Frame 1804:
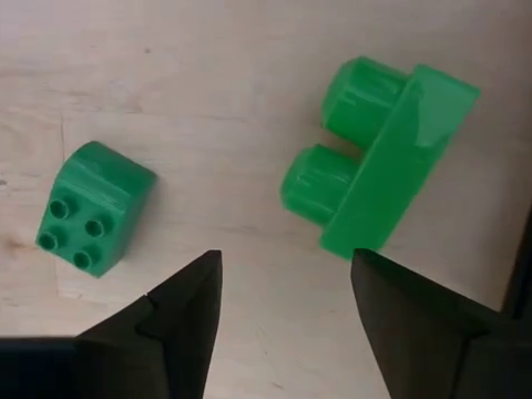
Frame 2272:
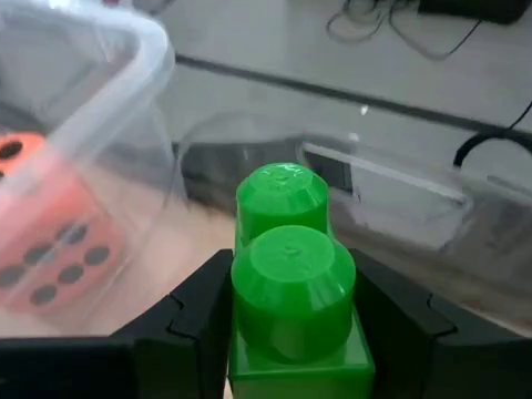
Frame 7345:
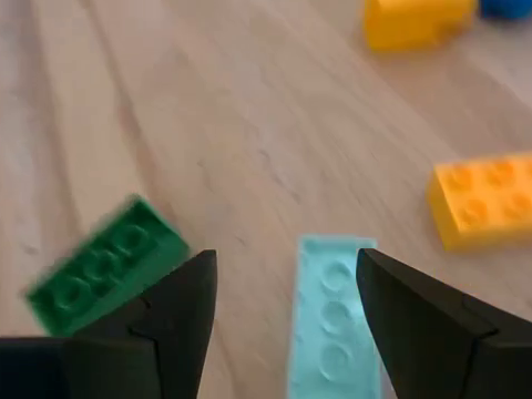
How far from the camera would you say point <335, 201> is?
roughly 17.5 centimeters
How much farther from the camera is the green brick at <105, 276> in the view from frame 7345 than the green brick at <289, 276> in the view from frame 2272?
7.6 centimeters
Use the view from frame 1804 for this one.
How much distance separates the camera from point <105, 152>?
roughly 15.2 centimeters
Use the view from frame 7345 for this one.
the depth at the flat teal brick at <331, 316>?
roughly 13.9 centimeters
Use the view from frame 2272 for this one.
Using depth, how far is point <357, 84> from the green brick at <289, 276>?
roughly 161.8 centimeters
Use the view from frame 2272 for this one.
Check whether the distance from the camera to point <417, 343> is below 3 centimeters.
no
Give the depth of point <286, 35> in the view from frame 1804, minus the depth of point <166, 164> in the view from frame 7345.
-6.1 centimeters
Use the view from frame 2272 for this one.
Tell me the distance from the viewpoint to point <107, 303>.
roughly 23.3 centimeters
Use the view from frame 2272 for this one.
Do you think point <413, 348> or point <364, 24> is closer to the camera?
point <413, 348>
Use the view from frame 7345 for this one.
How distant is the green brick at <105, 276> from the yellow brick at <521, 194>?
roughly 17.2 centimeters
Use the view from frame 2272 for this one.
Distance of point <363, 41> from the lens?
roughly 173.8 centimeters
